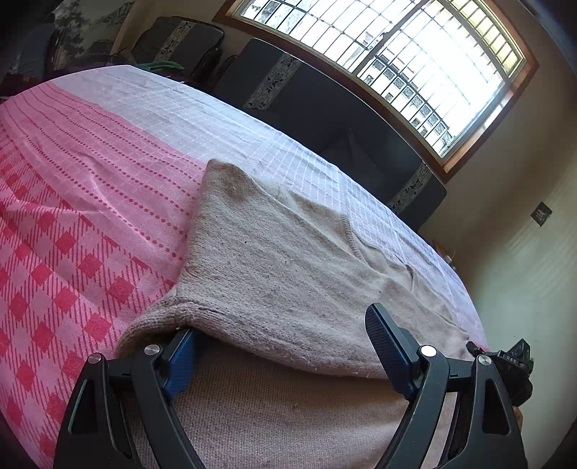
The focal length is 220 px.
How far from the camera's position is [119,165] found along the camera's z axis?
5.53 inches

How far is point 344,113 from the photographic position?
1.011 metres

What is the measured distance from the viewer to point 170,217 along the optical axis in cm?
14.5

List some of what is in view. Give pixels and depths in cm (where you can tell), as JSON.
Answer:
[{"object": "pink bedspread", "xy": [72, 202]}, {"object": "beige sweater", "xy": [274, 260], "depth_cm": 14.7}]

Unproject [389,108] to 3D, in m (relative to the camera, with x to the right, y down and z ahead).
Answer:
(0.644, -0.873, 1.136)

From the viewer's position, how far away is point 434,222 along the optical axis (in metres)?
1.512

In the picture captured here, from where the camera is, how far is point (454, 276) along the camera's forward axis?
627 mm

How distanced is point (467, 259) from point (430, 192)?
2.707ft

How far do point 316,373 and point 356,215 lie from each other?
286mm

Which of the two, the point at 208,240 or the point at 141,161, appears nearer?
the point at 208,240

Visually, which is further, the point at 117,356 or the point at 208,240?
the point at 208,240

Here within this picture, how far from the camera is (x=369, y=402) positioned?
0.125m

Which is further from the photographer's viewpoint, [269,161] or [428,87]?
[428,87]

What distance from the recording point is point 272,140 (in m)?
0.356

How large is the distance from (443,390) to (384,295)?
6.19 inches

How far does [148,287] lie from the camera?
106 millimetres

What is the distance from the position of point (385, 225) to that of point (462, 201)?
1.550 metres

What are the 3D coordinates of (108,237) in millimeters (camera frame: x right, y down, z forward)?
(-113, -4, 105)
